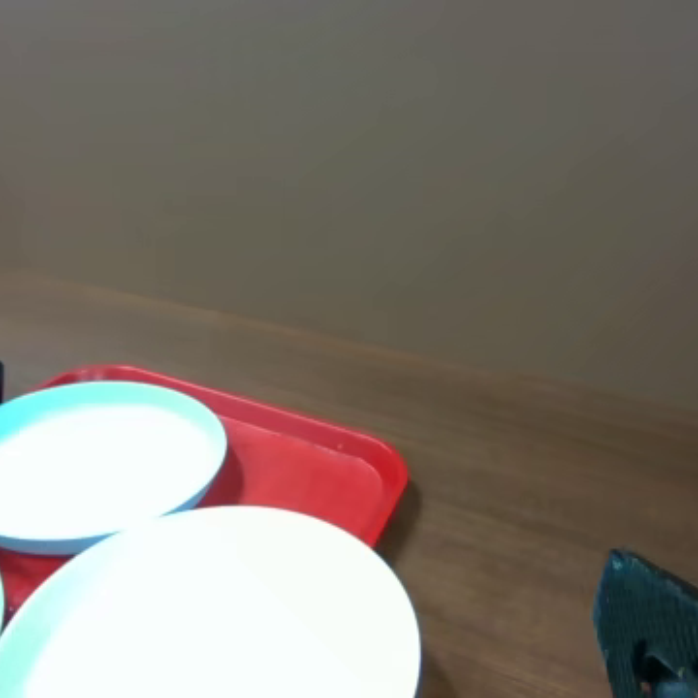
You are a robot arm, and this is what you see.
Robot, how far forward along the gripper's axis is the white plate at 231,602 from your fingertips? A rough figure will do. ~17 centimeters
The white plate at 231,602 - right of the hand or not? nope
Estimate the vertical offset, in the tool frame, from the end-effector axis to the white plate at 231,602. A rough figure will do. 18 centimeters down
